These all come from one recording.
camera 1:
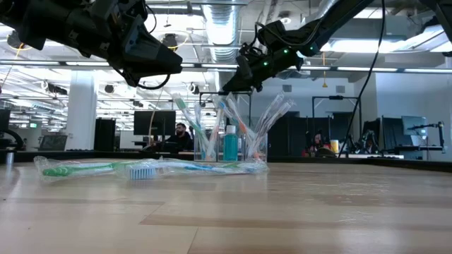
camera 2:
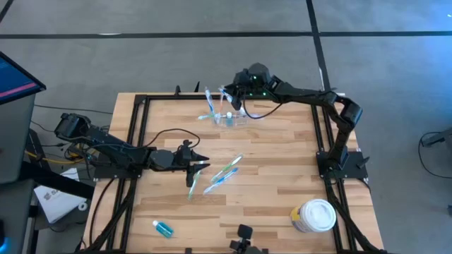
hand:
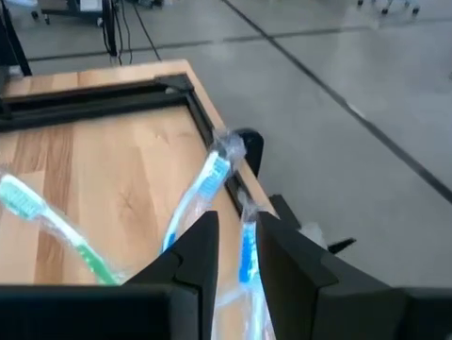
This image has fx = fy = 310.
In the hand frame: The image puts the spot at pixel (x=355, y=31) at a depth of 329cm.
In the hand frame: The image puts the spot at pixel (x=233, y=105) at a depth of 211cm.
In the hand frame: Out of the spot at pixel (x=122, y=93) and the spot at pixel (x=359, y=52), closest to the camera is the spot at pixel (x=122, y=93).
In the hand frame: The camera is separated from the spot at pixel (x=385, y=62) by 277cm.
